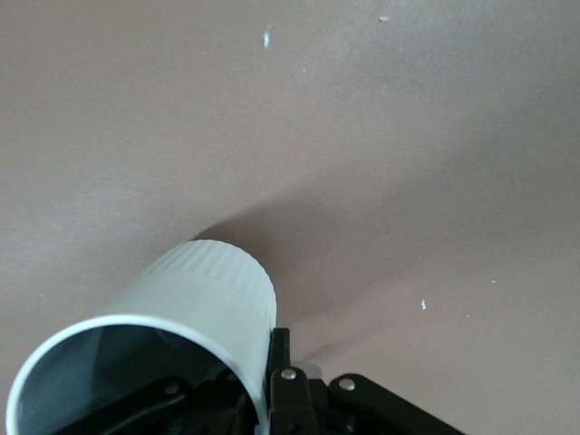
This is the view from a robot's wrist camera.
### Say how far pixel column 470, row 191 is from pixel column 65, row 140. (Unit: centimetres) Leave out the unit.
23.1

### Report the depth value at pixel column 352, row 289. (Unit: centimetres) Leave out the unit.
21.5

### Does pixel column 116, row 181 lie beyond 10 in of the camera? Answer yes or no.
no

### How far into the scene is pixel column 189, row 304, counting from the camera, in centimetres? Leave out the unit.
12.1

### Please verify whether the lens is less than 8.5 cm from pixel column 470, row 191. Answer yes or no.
no

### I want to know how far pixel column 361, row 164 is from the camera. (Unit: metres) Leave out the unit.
0.199

